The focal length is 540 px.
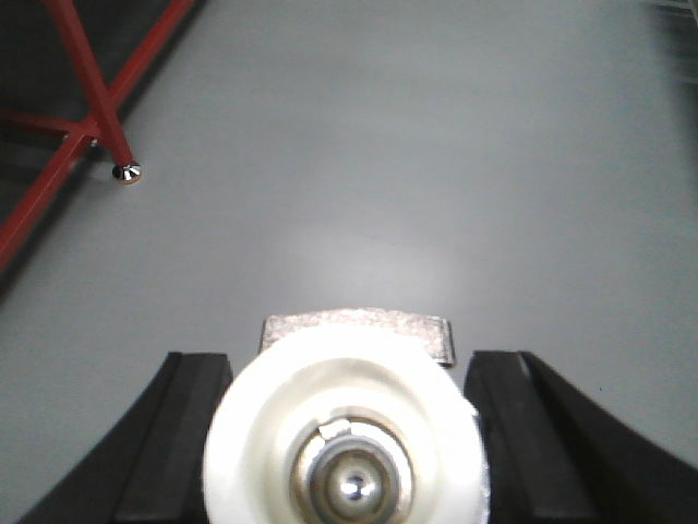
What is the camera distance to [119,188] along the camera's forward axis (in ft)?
5.06

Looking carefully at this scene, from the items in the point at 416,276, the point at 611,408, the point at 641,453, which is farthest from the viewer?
the point at 416,276

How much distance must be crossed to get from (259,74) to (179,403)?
1923 mm

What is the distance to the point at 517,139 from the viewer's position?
1.80 metres

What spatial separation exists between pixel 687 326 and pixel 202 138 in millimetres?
1432

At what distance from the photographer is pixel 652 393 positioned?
1248 mm

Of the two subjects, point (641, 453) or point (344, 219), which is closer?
point (641, 453)

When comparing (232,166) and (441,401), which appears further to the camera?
(232,166)

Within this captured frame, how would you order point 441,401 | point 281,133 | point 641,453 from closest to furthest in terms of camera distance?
1. point 641,453
2. point 441,401
3. point 281,133

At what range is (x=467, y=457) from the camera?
10.3 centimetres

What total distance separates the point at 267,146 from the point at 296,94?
0.920 ft

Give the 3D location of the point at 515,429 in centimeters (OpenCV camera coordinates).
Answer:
(3.3, 3.6, 10.7)

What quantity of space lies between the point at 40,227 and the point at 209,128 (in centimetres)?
56.5

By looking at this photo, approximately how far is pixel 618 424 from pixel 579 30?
6.211 ft

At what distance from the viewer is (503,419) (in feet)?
0.36

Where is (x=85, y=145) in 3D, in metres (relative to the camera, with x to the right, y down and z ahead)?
(-0.774, -0.290, 1.602)

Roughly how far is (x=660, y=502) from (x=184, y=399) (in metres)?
0.09

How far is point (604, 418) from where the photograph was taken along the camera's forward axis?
4.11 inches

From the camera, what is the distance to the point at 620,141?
155.7 cm

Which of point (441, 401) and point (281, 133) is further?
point (281, 133)

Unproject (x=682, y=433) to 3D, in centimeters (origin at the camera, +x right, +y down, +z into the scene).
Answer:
(71.7, 40.8, 116.7)

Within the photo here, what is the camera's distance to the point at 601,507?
3.47 inches

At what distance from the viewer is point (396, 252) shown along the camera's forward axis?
1471 millimetres
